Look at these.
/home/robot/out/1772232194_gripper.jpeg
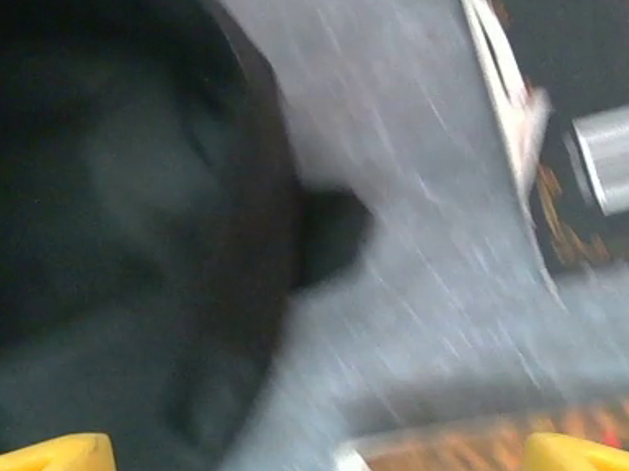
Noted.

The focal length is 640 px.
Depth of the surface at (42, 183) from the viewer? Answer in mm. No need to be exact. The surface at (42, 183) sits about 285mm away.
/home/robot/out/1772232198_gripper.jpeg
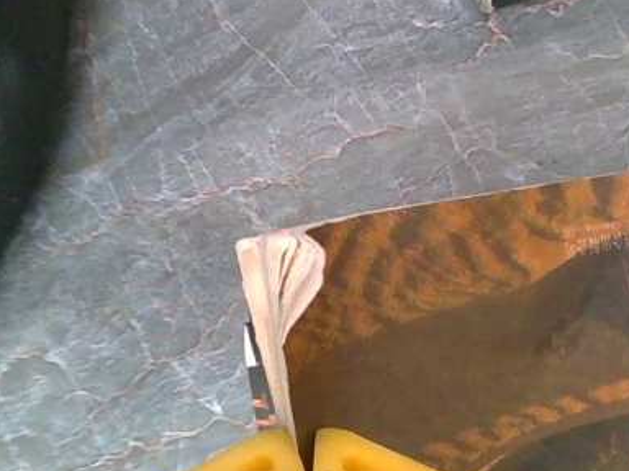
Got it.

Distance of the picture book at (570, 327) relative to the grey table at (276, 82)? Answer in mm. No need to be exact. Best guess: 92mm.
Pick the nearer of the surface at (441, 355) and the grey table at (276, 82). I'd say the surface at (441, 355).
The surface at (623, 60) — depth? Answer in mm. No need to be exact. The surface at (623, 60) sits about 148mm away.
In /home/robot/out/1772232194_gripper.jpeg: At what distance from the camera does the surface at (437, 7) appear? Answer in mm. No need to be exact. Looks like 279mm.
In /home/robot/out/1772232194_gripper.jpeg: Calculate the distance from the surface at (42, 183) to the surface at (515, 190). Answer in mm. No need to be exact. Roughly 204mm.
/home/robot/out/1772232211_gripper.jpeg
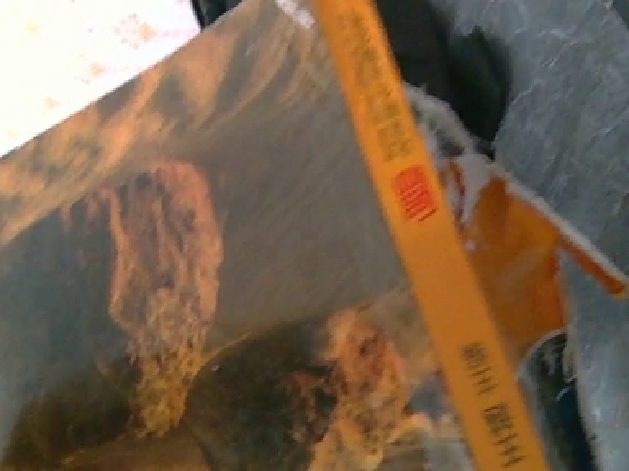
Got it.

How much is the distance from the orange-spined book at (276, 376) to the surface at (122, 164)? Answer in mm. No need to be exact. Just about 39mm.
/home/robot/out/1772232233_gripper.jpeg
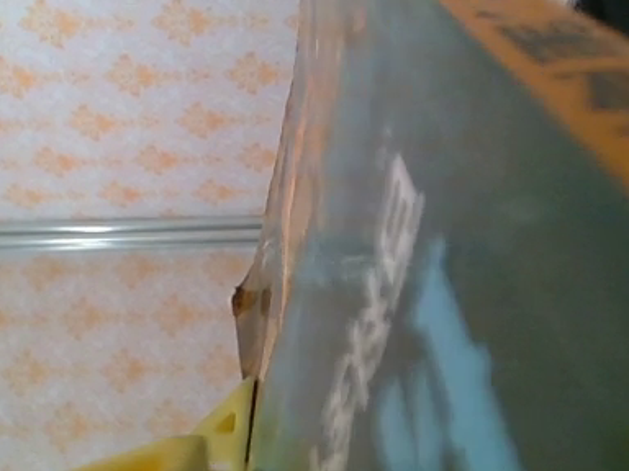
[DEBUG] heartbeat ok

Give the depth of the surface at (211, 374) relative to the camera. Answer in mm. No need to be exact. It's roughly 811mm from the lens.
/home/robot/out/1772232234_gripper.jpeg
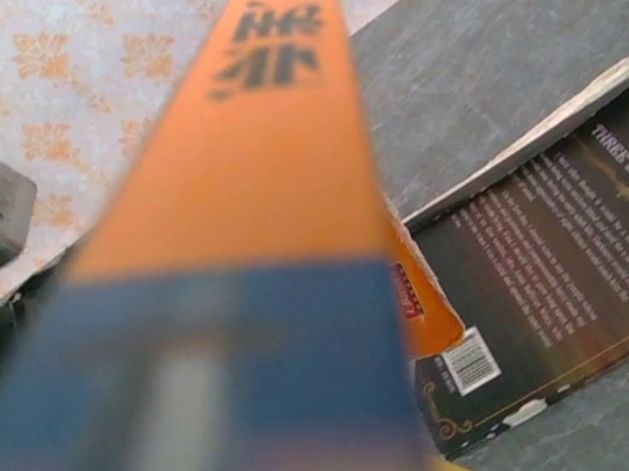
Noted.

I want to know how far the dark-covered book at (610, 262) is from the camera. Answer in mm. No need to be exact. Estimated at 316mm.
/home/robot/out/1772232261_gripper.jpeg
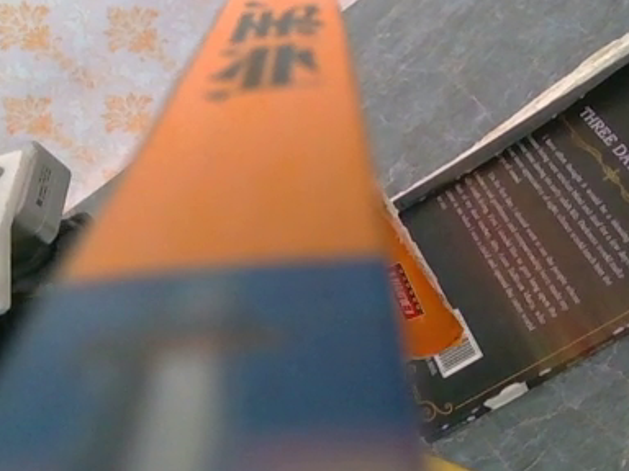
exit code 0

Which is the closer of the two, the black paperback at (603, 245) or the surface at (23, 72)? The black paperback at (603, 245), by the look of it.
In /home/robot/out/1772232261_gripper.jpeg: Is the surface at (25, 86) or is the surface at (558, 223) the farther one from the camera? Probably the surface at (25, 86).
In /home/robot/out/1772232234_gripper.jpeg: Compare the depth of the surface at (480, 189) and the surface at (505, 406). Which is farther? the surface at (480, 189)
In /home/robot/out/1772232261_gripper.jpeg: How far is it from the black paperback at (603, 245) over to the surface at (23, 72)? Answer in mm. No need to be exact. Close to 518mm.
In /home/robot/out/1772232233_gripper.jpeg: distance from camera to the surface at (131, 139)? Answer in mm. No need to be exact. About 738mm.
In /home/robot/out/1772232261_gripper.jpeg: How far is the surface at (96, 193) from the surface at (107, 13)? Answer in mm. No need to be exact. I'd say 204mm.
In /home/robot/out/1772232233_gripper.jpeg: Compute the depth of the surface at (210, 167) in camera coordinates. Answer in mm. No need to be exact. The camera is 791mm from the surface at (210, 167).
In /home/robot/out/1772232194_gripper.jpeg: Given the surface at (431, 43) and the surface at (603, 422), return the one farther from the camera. The surface at (431, 43) is more distant.
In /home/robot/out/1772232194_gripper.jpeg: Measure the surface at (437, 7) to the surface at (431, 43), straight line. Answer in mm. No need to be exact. ~17mm
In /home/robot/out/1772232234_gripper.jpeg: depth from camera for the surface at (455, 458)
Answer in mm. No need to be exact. Close to 328mm.
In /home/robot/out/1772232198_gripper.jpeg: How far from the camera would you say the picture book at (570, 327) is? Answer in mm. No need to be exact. 138mm from the camera.
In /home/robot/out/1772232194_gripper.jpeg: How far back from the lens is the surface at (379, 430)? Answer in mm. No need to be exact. Maybe 248mm.
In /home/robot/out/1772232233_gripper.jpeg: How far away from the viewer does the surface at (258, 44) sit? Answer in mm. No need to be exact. Close to 620mm.
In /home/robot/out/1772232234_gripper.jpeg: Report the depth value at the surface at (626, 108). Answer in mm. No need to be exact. The depth is 345mm.
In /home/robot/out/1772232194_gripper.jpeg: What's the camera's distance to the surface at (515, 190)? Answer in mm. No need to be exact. Close to 253mm.
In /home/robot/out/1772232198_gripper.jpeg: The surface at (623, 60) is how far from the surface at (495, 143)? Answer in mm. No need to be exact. I get 35mm.
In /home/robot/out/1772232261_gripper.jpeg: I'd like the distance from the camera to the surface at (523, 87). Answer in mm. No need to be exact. The camera is 407mm from the surface at (523, 87).
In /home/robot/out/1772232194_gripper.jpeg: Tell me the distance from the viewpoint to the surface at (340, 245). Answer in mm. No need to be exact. Around 263mm.
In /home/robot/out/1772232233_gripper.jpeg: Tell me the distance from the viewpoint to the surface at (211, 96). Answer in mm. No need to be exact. About 678mm from the camera.
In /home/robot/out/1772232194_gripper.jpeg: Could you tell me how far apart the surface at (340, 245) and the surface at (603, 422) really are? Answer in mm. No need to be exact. I'd say 115mm.
